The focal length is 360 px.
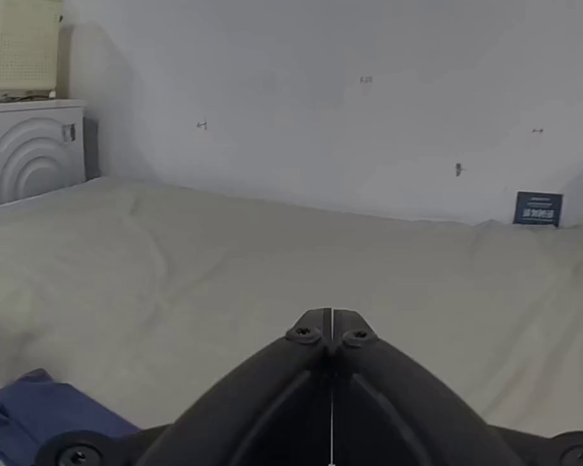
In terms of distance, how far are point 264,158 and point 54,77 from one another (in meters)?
1.177

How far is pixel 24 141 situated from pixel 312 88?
115.9 cm

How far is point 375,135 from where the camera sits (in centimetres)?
118.7

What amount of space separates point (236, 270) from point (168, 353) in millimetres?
286

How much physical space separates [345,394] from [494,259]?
89.0cm

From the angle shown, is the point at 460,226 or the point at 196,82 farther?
the point at 196,82

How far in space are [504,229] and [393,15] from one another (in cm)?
81.6

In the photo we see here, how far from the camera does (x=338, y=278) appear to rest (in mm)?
766

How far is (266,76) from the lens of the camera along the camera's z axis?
49.13 inches

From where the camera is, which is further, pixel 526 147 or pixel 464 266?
pixel 526 147

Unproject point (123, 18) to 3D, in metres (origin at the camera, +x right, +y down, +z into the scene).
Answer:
(-0.823, -0.948, 1.385)

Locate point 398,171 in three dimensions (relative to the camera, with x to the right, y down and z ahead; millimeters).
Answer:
(367, -206, 1200)

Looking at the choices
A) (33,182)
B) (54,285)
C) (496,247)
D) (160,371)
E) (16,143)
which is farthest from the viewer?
(33,182)

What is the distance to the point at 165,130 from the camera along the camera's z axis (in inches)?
57.76

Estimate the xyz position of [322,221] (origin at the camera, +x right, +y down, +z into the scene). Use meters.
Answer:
(0.096, -0.034, 1.127)

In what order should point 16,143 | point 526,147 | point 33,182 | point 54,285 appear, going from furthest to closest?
1. point 33,182
2. point 16,143
3. point 526,147
4. point 54,285

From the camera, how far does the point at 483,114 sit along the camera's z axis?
1047mm

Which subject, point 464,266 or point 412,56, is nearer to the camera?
point 464,266

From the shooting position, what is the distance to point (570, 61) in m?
0.878

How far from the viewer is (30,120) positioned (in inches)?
46.33

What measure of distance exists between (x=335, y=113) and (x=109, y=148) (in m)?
1.124

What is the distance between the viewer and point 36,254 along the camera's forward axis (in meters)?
0.738

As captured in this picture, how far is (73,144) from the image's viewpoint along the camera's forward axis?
1.428m
